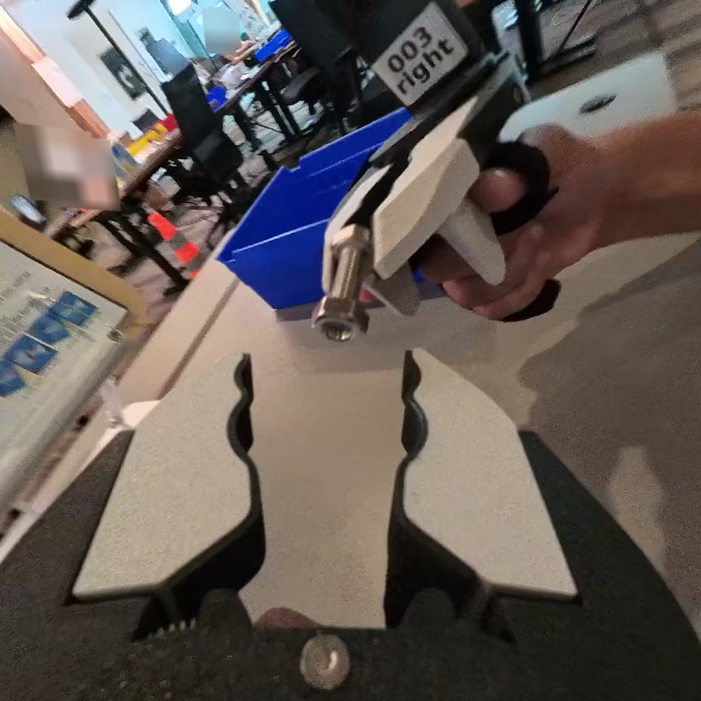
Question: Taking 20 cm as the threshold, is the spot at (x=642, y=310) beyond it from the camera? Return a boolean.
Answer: True

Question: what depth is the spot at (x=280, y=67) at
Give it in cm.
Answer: 353.7

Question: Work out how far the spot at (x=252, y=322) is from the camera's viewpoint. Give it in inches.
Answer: 22.2

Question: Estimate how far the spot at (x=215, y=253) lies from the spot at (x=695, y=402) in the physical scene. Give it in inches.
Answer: 32.3

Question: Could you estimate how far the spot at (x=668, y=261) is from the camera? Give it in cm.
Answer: 30.6

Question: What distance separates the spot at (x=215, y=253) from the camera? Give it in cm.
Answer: 85.6

